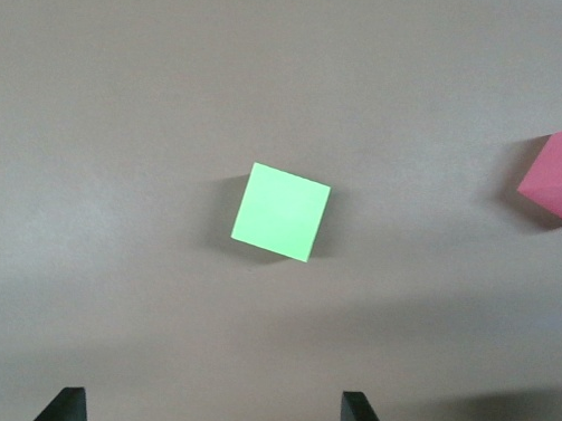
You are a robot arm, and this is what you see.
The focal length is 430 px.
Prompt: If the camera were centred on the red-pink block at (x=559, y=182) and should pan to centre the green block at (x=281, y=210), which pan direction would be an error, left or right?
Response: right

Prompt: If the arm must stay on the far side of the green block at (x=281, y=210) from the red-pink block at (x=559, y=182), which side of the green block at (x=281, y=210) should it be on, left or right?
Response: left

